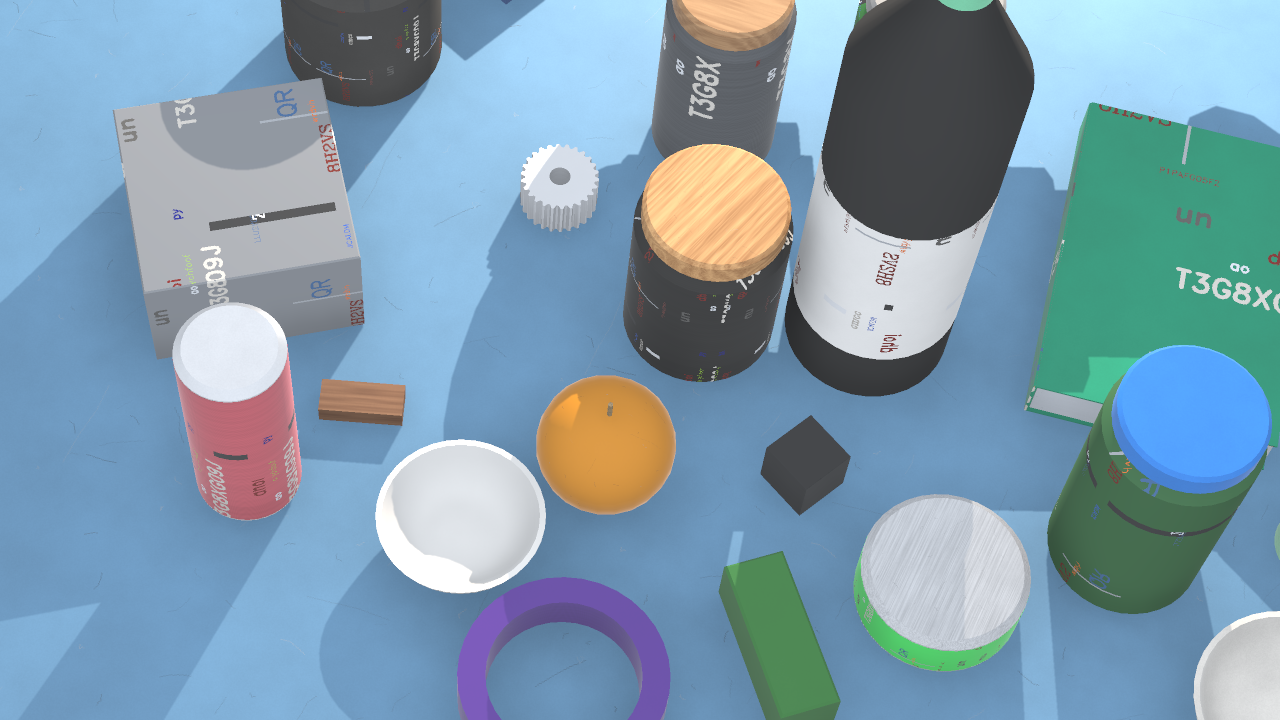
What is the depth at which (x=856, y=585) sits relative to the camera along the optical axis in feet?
4.111

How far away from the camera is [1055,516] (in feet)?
4.154

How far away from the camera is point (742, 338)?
4.212ft

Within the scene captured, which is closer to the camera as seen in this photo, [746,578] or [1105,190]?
[746,578]

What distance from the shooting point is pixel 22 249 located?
1.334m

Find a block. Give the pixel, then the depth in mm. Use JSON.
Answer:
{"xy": [362, 402], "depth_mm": 1290}

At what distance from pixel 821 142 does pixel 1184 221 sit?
0.204 meters

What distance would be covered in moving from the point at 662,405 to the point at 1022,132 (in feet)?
0.979

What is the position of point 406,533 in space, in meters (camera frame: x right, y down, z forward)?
(-0.117, 0.087, 1.259)

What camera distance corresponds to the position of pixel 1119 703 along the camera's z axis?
1.247m

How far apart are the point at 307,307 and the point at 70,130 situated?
0.188 m

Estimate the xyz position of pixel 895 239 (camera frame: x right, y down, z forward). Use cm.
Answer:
(12.1, -5.7, 119.0)

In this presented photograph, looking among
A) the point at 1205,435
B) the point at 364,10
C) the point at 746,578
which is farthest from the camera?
the point at 364,10

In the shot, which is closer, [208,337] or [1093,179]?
[208,337]

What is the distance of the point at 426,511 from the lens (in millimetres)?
1269

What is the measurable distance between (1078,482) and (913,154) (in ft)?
0.649

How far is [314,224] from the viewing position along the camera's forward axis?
127.4 cm

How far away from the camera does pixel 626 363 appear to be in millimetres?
1324
